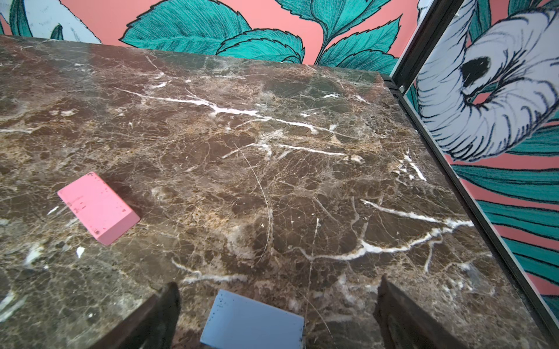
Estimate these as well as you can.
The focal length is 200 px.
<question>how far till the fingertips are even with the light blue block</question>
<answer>1.1cm</answer>
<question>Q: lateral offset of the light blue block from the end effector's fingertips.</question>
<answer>left 2.1cm</answer>
